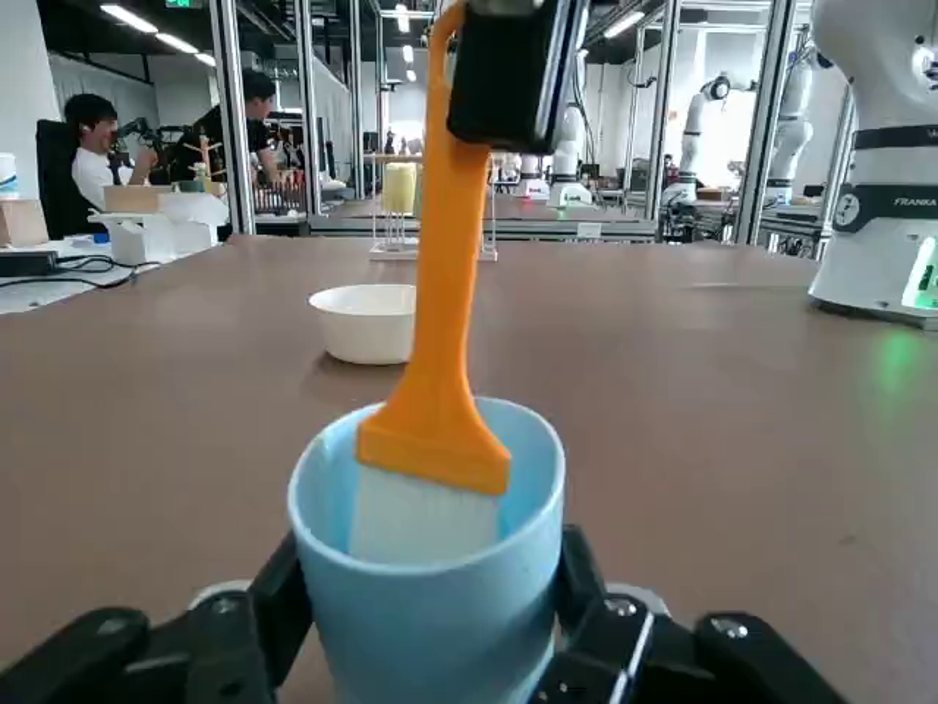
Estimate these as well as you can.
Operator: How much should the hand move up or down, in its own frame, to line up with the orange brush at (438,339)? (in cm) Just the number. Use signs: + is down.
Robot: -5.9
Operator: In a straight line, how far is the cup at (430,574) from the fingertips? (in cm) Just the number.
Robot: 5.7
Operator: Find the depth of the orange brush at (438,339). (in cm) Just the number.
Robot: 12.2
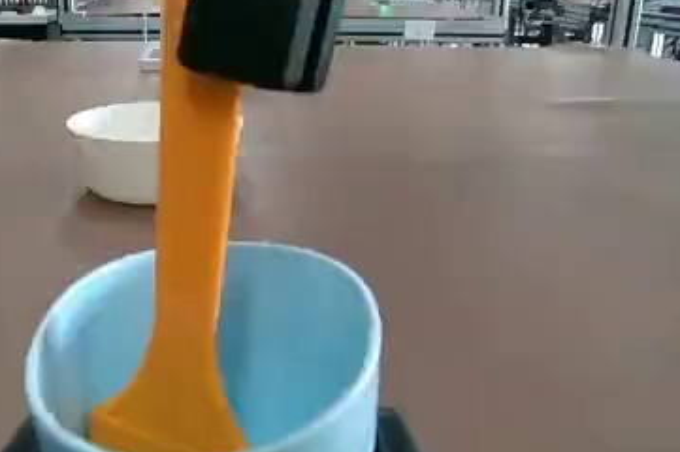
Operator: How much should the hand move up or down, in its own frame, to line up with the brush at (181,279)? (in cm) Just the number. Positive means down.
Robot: -3.9
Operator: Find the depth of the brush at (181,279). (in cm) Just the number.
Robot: 12.8
